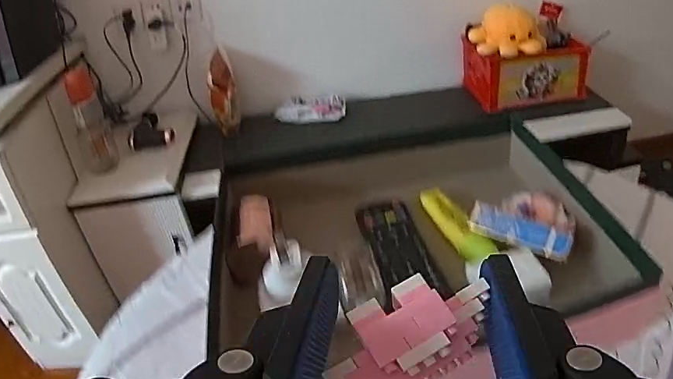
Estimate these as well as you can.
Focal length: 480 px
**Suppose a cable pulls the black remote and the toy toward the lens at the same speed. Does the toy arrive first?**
no

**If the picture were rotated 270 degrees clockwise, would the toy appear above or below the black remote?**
above

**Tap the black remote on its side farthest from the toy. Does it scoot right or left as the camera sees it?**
right

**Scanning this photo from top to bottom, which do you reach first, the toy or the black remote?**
the toy

